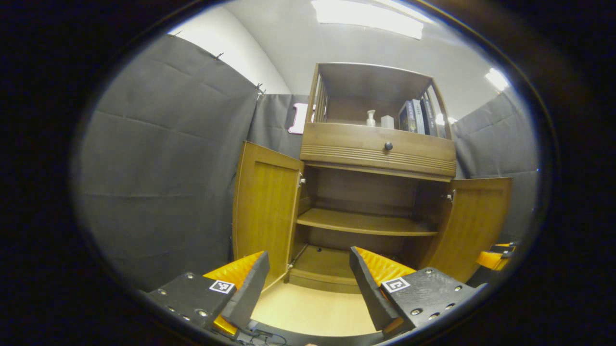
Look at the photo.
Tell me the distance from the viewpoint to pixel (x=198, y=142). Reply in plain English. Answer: Somewhere near 0.656 meters.
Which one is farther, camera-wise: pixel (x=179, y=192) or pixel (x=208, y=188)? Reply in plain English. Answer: It would be pixel (x=208, y=188).
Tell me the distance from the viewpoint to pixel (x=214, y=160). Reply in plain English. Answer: It's about 0.772 meters away.
